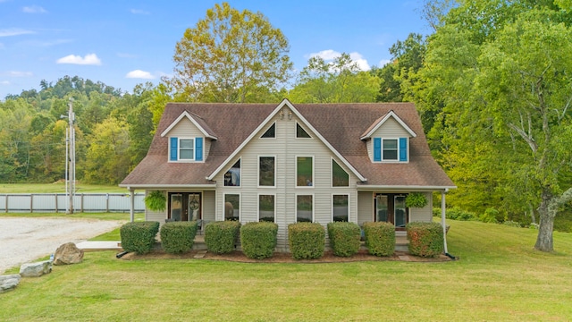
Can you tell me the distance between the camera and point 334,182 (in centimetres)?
1414

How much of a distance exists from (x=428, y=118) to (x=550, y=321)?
23762 mm

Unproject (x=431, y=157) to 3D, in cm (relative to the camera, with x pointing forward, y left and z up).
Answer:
(1575, -658, 14)

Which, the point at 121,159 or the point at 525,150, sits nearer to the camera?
the point at 525,150

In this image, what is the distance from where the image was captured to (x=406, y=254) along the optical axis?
13.7 meters

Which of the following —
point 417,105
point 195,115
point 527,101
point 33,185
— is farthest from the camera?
point 33,185

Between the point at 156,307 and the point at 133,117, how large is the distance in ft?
144

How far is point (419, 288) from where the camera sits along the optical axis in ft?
31.7

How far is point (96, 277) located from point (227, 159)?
237 inches

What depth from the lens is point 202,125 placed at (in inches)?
624

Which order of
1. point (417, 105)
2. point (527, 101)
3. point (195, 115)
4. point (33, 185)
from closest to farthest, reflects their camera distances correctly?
1. point (527, 101)
2. point (195, 115)
3. point (417, 105)
4. point (33, 185)

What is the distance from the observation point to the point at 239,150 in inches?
551

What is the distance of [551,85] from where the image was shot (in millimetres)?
13508

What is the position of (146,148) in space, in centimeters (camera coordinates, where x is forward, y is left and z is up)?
(4572, 1838, 159)

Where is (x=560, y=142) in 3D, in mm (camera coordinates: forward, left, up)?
(12750, -10073, 672)

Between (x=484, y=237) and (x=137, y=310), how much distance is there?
16.6 meters

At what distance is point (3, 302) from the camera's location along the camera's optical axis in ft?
27.6

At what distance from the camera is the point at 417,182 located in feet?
46.5

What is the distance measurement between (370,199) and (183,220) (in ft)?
27.5

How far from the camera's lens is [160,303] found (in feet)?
27.4

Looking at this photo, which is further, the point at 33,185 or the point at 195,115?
the point at 33,185

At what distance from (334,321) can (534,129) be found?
13.3 meters
